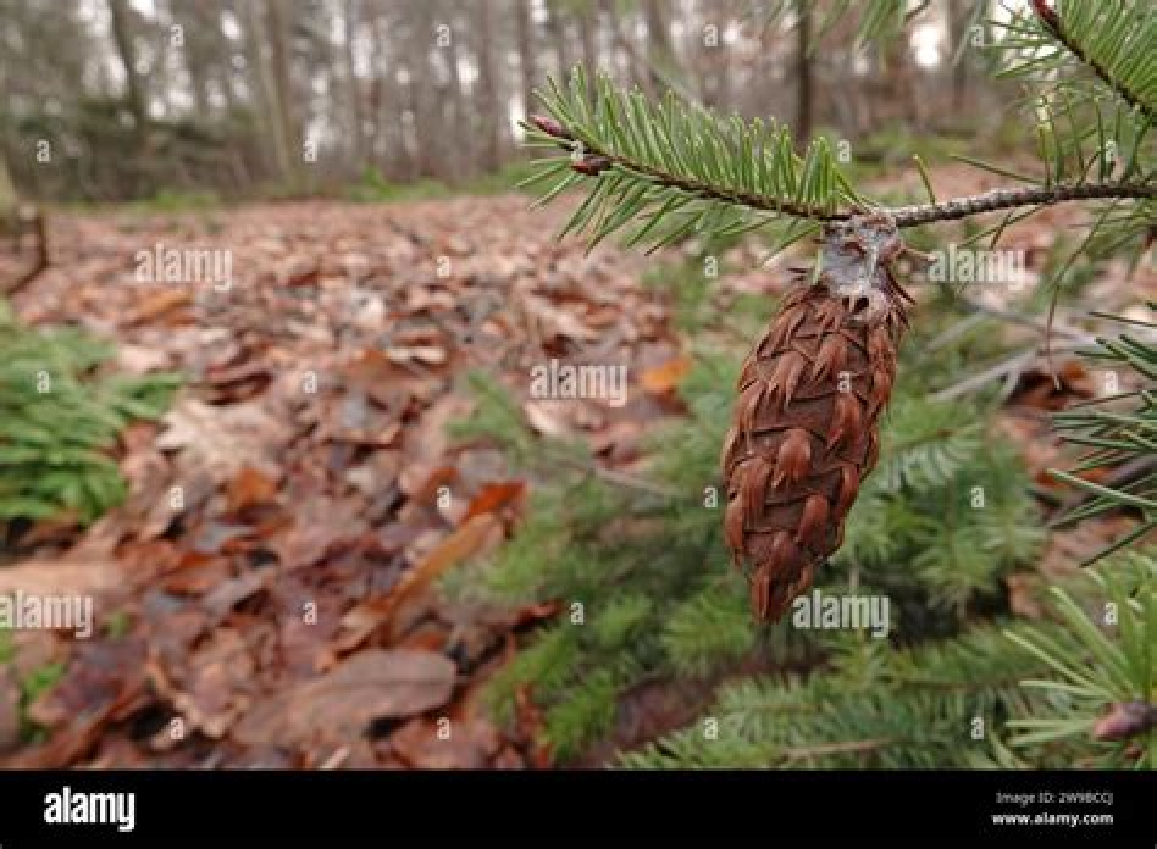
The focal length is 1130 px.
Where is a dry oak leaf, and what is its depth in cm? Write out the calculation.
Location: (352, 698)
Endpoints: (233, 735), (455, 667)
Apparent size = √((455 - 233)² + (735 - 667)²) = 232 px
Physical size ≈ 11.9 cm
Depth = focal length · physical size / apparent size = 1130 · 11.9 / 232 = 58.0 cm
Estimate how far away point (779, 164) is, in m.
0.216
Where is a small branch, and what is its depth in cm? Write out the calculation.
Location: (674, 181)
Endpoints: (530, 123), (850, 215)
Apparent size = √((850 - 530)² + (215 - 123)²) = 333 px
Physical size ≈ 6.5 cm
Depth = focal length · physical size / apparent size = 1130 · 6.5 / 333 = 22.1 cm
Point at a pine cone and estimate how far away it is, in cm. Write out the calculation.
Location: (811, 411)
Endpoints: (757, 616), (870, 215)
Apparent size = √((870 - 757)² + (616 - 215)²) = 417 px
Physical size ≈ 8.2 cm
Depth = focal length · physical size / apparent size = 1130 · 8.2 / 417 = 22.2 cm
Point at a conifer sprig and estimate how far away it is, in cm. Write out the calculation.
Location: (677, 167)
Endpoints: (528, 140), (862, 201)
Apparent size = √((862 - 528)² + (201 - 140)²) = 340 px
Physical size ≈ 6.7 cm
Depth = focal length · physical size / apparent size = 1130 · 6.7 / 340 = 22.3 cm
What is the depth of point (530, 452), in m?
0.567
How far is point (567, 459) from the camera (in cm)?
55.9
